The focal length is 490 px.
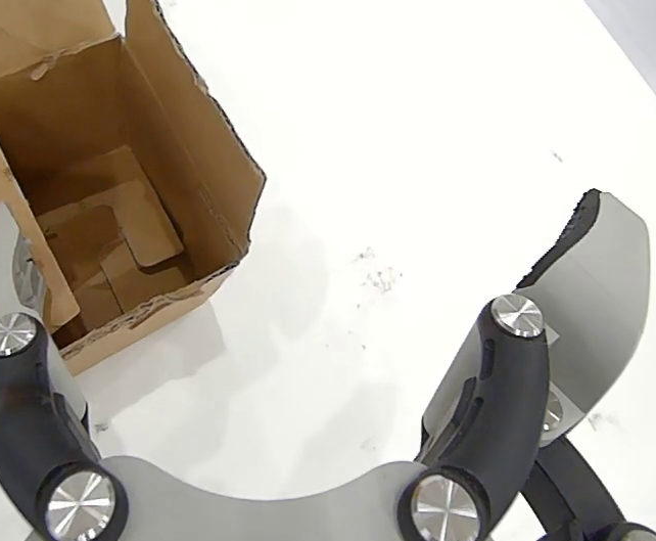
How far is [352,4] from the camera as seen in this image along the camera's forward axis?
307 mm

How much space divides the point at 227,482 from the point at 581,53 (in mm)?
385

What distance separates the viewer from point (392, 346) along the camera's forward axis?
247 mm

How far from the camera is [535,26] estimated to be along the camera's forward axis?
36.9cm

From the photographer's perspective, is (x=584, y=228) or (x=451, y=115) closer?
(x=584, y=228)

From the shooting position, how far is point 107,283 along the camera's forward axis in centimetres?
20.0

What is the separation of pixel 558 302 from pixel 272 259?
16.9 cm

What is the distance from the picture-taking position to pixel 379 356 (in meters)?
0.243

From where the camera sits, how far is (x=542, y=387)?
0.076 meters

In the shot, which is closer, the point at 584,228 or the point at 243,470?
the point at 584,228

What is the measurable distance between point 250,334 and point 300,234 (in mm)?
54

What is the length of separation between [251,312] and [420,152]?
0.455 ft

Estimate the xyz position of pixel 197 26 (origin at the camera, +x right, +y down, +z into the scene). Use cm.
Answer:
(-7.8, -13.6, 25.9)

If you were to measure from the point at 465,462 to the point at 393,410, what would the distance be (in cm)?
17.5

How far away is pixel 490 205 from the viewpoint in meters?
0.296

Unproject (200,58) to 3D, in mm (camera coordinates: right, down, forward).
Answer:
(-74, -113, 253)

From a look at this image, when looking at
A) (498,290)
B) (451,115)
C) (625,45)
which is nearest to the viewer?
(498,290)

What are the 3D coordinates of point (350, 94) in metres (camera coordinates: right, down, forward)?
(0.010, -0.101, 0.283)

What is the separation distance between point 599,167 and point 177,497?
0.356 meters

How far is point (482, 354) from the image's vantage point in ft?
0.266

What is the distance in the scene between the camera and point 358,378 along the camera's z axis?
0.236 metres

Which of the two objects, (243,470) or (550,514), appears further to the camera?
(243,470)

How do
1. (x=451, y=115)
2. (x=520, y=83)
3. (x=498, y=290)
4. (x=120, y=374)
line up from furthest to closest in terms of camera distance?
1. (x=520, y=83)
2. (x=451, y=115)
3. (x=498, y=290)
4. (x=120, y=374)
